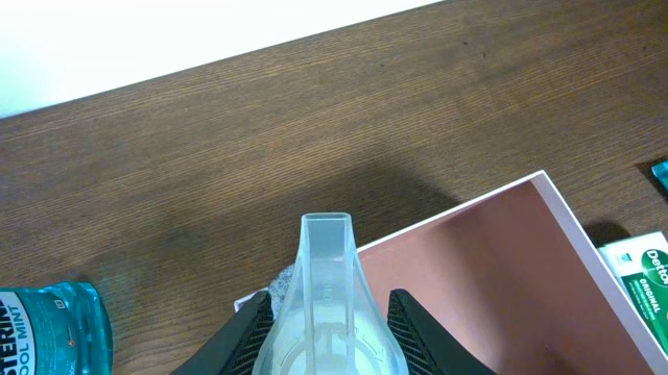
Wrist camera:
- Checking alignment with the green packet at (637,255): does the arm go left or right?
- right
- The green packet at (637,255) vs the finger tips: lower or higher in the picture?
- higher
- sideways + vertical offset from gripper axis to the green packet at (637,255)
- 23.0 centimetres right; 8.6 centimetres down
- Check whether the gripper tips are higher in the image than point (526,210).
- no
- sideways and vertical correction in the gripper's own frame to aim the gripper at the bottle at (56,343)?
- 15.5 centimetres left; 8.8 centimetres down
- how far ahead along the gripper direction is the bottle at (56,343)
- approx. 5.9 centimetres
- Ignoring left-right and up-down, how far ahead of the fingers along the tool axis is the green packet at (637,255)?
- approx. 13.6 centimetres
